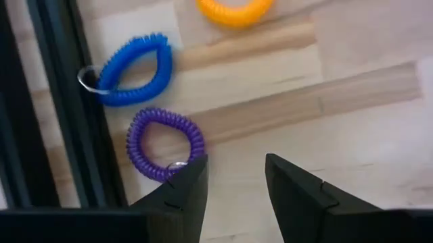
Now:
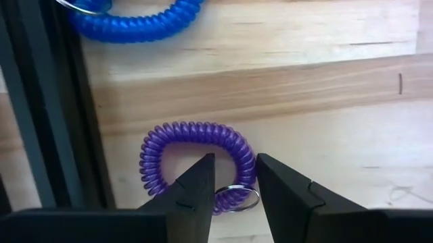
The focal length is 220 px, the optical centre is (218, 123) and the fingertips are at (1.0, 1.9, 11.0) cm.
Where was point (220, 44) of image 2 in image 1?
[187, 96]
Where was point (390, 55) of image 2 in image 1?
[307, 85]
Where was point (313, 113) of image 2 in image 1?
[258, 133]
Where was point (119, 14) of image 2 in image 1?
[123, 88]
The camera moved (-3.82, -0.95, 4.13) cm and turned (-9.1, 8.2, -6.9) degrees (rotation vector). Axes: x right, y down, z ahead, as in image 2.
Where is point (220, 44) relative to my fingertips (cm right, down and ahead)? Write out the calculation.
Same point in image 1: (187, 96)
Lens distortion: small
Without the rotation = (187, 96) rotated by (9.1, -8.2, 6.9) degrees = (158, 52)
Shift in x = 158 − 220 = -62 px
Pixels from centre = 158 − 218 = -60 px
Depth = (focal length × move right − pixels from centre × move ahead) / shift = (220 × (-3.82) − (-60) × 4.13) / (-62) = (-840.4 − (-247.8)) / (-62) = -592.6 / (-62) = 9.6 cm
Right of the camera = (x − centre x) × depth / focal length = (220 − 218) × 9.6 / 220 = 0.1 cm
Down from the camera = (y − centre y) × depth / focal length = (44 − 123) × 9.6 / 220 = -3.4 cm
From the fingertips = (right, down, depth) − fingertips = (0.1, -3.4, 9.6) − (1.0, 1.9, 11.0) = (-0.9, -5.3, -1.4) cm
Between the fingers? no
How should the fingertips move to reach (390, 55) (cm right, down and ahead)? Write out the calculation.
Same point in image 1: (307, 85)
Lens distortion: small
Without the rotation = (307, 85) rotated by (9.1, -8.2, 6.9) degrees = (281, 60)
Shift in x = 281 − 390 = -109 px
Pixels from centre = 281 − 218 = 63 px
Depth = (focal length × move right − pixels from centre × move ahead) / shift = (220 × (-3.82) − 63 × 4.13) / (-109) = (-840.4 − 260.19) / (-109) = -1100.59 / (-109) = 10.1 cm
Right of the camera = (x − centre x) × depth / focal length = (390 − 218) × 10.1 / 220 = 7.9 cm
Down from the camera = (y − centre y) × depth / focal length = (55 − 123) × 10.1 / 220 = -3.1 cm
From the fingertips = (right, down, depth) − fingertips = (7.9, -3.1, 10.1) − (1.0, 1.9, 11.0) = (6.9, -5.0, -0.9) cm
Between the fingers? no
